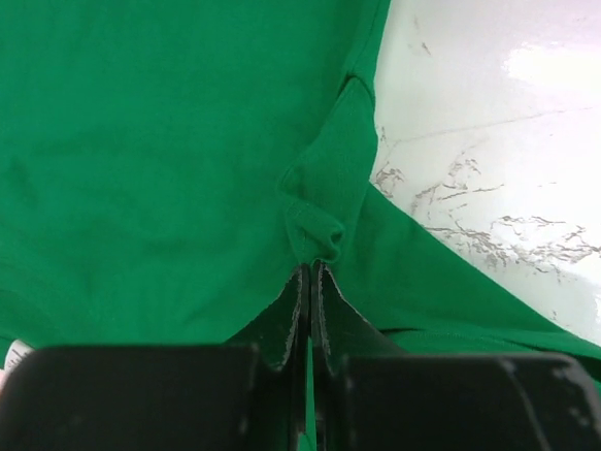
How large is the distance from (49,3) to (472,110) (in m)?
0.236

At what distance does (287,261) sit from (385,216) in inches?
2.11

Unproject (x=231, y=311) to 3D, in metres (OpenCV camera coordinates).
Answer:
(-0.036, 0.044, 0.211)

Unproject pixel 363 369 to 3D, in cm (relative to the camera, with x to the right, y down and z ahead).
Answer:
(0.5, 1.2, 3.3)

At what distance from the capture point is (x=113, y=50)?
0.218m

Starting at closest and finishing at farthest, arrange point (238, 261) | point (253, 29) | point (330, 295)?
1. point (330, 295)
2. point (253, 29)
3. point (238, 261)

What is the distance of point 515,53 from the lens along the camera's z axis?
149 millimetres

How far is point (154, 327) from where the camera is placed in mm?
233

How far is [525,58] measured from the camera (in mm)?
148

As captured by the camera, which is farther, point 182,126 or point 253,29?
point 182,126

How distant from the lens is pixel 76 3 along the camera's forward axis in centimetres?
22.3

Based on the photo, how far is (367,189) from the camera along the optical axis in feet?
0.571

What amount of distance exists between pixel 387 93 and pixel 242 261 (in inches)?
4.13

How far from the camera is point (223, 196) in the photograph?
7.99 inches

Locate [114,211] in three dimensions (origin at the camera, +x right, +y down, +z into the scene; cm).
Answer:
(-10.3, -0.8, 22.7)

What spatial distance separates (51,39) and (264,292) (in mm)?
190

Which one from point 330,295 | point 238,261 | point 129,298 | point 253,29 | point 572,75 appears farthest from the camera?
point 129,298

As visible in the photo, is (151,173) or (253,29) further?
(151,173)

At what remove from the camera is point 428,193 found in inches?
6.62

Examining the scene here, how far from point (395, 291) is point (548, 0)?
0.410 ft

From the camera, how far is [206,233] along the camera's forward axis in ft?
0.687

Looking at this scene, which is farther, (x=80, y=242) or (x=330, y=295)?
(x=80, y=242)

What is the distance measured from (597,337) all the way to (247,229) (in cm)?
15.6
